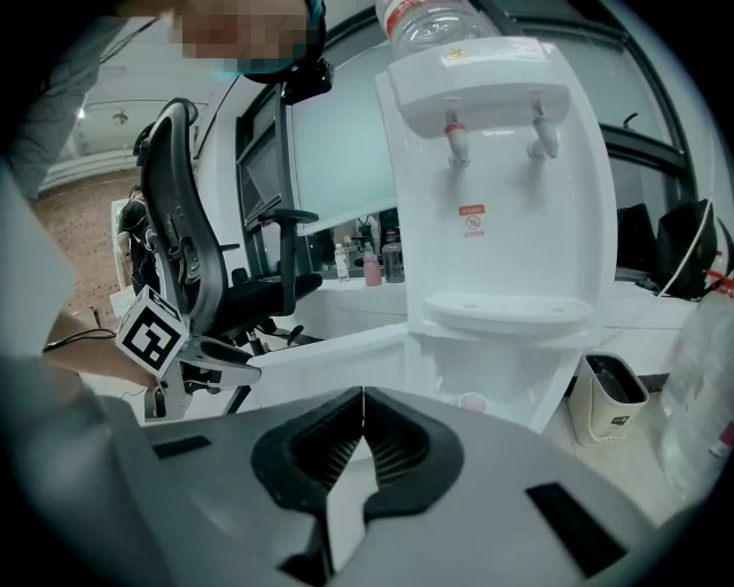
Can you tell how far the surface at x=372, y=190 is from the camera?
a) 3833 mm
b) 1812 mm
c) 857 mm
c) 857 mm
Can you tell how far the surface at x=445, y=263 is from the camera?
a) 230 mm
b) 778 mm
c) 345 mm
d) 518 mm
a) 230 mm
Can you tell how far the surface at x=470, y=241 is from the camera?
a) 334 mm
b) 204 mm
b) 204 mm
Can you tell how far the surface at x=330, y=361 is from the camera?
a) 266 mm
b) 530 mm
a) 266 mm
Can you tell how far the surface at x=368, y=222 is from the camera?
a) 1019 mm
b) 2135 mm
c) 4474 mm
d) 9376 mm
a) 1019 mm
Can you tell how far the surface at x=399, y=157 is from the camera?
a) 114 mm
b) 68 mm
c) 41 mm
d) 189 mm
d) 189 mm
